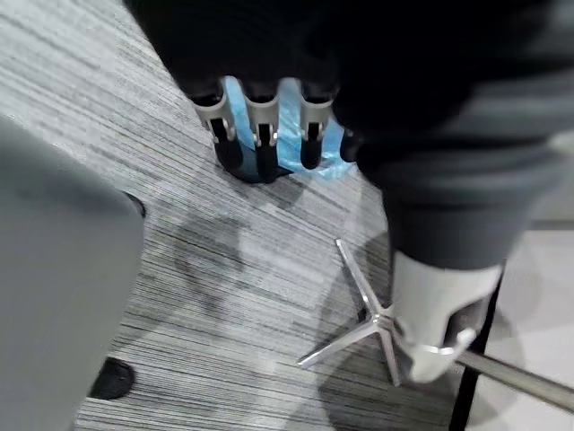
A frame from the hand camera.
Operator: depth from camera for the surface at (100, 135)
Report lengths in cm.
Robot: Roughly 47.9 cm from the viewpoint.
Operator: Does the surface at (261, 370) appear deeper in the image than the surface at (158, 219)?
Robot: Yes.
Operator: How far is the surface at (161, 222) beyond the surface at (421, 313) as seen from the camera, in cm?
Robot: 45.6 cm, approximately.
Operator: Estimate the distance between the camera and the surface at (326, 416). Report lengths in cm.
Robot: Its depth is about 68.0 cm.
Operator: Can you tell if the surface at (15, 188) is more than 4.6 cm away from the camera?
Robot: Yes.
Operator: Straight-line distance, the surface at (326, 416) to the surface at (261, 370), in cm?
Robot: It comes to 23.0 cm.
